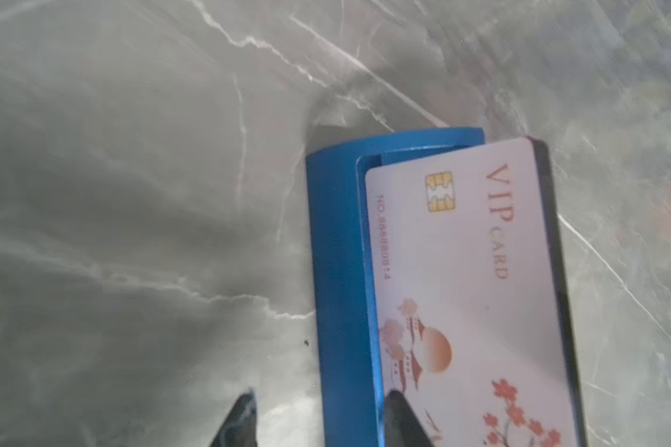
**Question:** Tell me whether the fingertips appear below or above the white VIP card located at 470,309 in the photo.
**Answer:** Below.

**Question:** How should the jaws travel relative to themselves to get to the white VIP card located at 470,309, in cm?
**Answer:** Right 4.0 centimetres, up 0.8 centimetres and forward 2.3 centimetres.

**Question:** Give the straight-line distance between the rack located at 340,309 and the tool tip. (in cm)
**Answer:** 3.6 centimetres.

